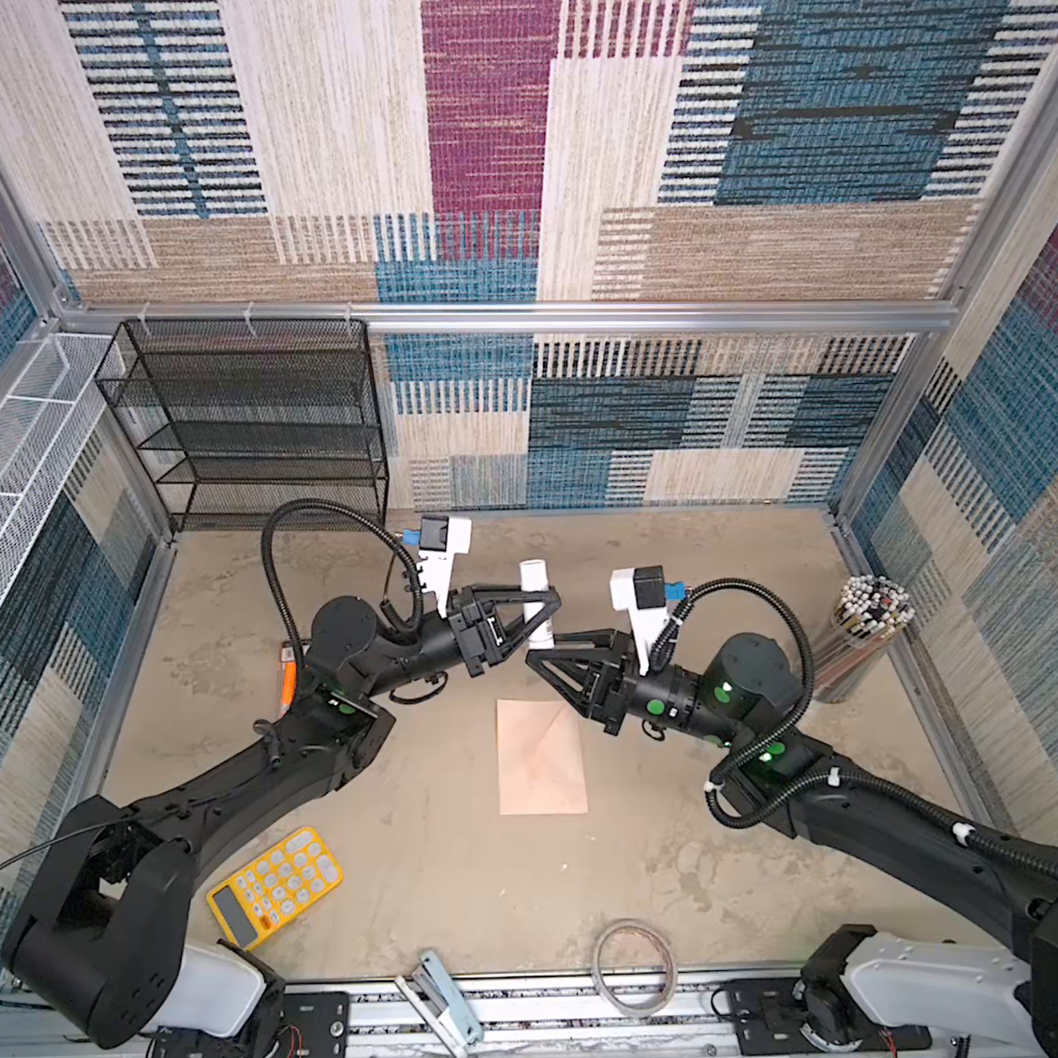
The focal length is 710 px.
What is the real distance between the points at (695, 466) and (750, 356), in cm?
21.3
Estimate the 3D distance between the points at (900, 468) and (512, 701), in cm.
71.0
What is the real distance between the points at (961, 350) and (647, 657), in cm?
72.0
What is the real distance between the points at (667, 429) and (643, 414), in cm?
5.1
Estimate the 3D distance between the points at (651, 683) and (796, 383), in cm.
67.5
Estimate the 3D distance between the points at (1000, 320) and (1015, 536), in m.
0.27
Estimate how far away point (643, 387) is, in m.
1.08
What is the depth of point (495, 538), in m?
1.19
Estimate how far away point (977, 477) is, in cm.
93.7
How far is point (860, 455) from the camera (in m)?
1.17
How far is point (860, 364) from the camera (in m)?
1.05
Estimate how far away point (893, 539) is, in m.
1.14
